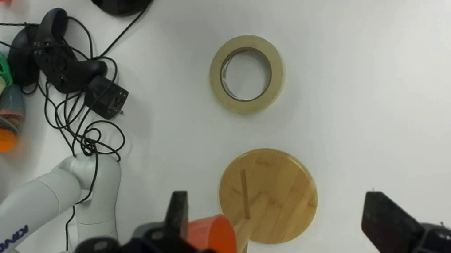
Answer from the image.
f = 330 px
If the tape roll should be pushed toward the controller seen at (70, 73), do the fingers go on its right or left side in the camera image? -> right
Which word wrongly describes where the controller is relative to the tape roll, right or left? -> right
